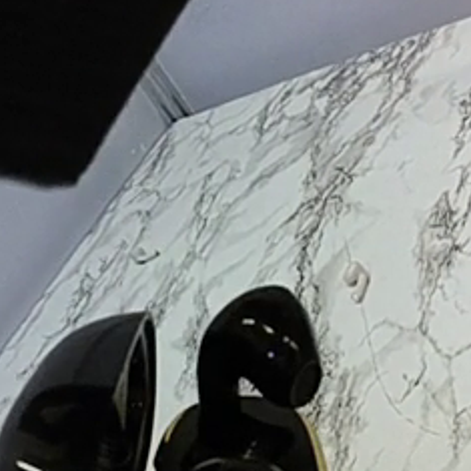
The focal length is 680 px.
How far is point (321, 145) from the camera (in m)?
0.662
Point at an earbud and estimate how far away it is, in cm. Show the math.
Position in the image: (259, 339)
Endpoints: (199, 381), (312, 333)
Size in the image = √((312 − 199)² + (381 − 333)²) = 123 px
Physical size ≈ 1.7 cm
Distance = focal length × physical size ÷ size in the image = 680 × 1.7 ÷ 123 = 9.4 cm
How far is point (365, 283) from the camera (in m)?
0.458
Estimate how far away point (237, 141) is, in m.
0.793
